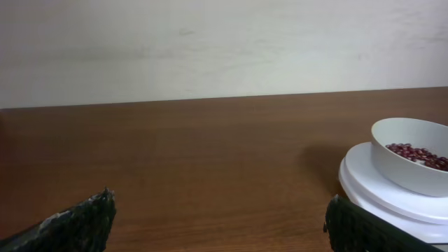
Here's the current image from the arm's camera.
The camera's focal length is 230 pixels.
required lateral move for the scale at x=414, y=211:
Right.
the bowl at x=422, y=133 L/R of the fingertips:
Right.
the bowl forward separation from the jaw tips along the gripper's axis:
21.1 cm.
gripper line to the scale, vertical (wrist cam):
Down by 12.1 cm.
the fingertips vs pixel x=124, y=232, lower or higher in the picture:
Higher.
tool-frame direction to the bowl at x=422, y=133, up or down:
Down.
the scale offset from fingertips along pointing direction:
11.1 cm.
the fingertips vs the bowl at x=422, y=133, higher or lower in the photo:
Lower.
